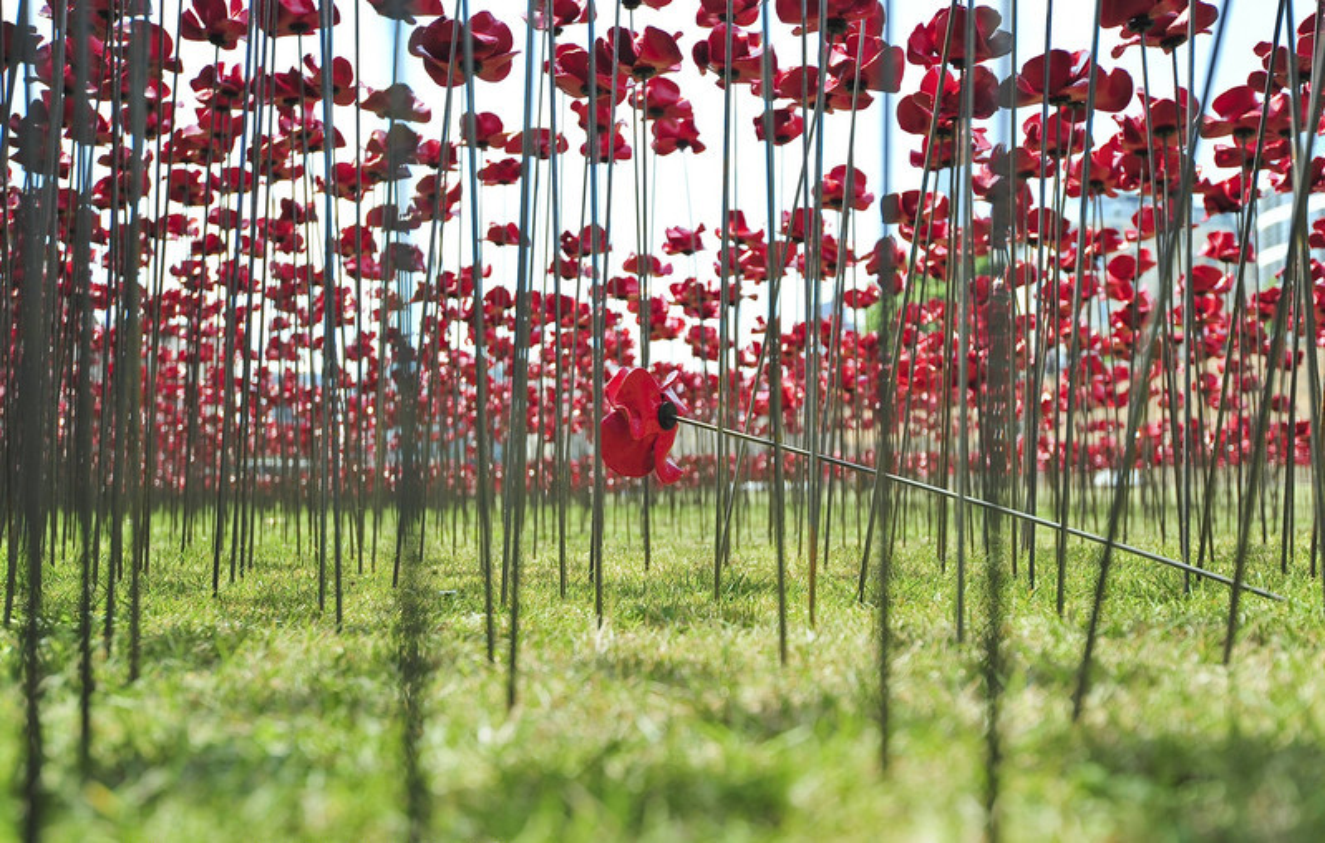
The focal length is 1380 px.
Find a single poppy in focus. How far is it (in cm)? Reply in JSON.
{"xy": [640, 425], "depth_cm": 120.3}
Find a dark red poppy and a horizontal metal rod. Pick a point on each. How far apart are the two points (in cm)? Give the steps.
Dark red poppy: pixel (1068, 82), depth ≈ 117.4 cm
Horizontal metal rod: pixel (985, 503), depth ≈ 91.8 cm
Gap across the image ≈ 36.6 cm
Depth gap = 117.4 - 91.8 = 25.6 cm
Total distance = sqrt(gap across the image^2 + depth gap^2) = sqrt(36.6^2 + 25.6^2) = 44.7 cm
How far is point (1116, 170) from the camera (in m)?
1.414
